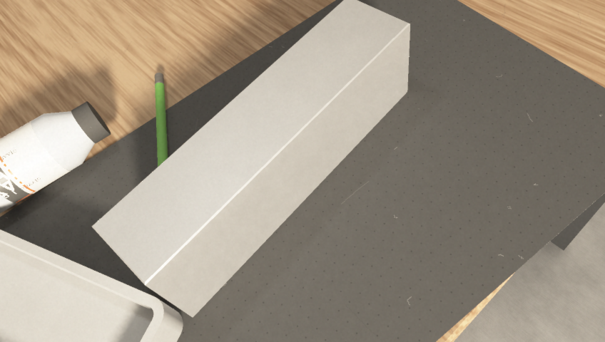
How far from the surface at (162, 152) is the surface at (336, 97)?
Roughly 14.9 centimetres.

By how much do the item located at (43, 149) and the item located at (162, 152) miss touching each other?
Roughly 3.4 centimetres.

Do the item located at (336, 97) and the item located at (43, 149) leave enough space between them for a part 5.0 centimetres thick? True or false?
True.

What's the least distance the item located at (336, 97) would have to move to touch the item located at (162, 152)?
Roughly 2.6 centimetres.

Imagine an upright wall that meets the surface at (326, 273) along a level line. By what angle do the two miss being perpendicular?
Roughly 0 deg.

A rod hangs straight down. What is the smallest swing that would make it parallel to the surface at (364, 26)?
Roughly 90 deg.

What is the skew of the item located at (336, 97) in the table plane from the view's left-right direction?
Roughly 47 deg.

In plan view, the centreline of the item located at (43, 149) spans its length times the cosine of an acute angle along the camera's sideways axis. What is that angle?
Roughly 34 deg.

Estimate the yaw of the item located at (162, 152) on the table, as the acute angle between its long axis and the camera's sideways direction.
Roughly 78 deg.

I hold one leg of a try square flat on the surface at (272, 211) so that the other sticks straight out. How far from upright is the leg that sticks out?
Roughly 90 deg.

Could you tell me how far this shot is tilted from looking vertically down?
Roughly 33 deg.

